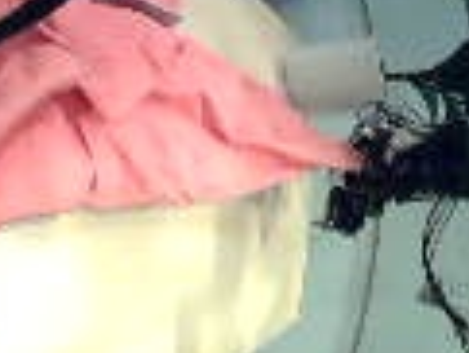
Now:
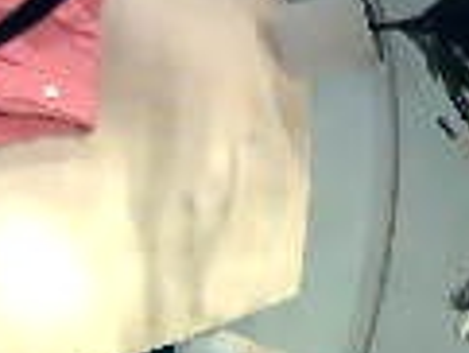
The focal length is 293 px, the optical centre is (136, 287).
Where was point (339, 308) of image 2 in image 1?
[326, 320]
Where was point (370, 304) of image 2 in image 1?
[355, 316]
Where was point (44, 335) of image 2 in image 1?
out of view
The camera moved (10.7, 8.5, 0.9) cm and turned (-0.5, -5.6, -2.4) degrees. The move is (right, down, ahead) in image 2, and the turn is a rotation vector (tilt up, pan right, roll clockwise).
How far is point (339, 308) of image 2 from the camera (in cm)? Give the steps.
In image 1: (326, 320)
Lens distortion: too large to triangulate
Estimated depth ≈ 103.1 cm
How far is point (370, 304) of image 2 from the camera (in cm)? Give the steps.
In image 1: (355, 316)
Lens distortion: too large to triangulate
Estimated depth ≈ 92.7 cm
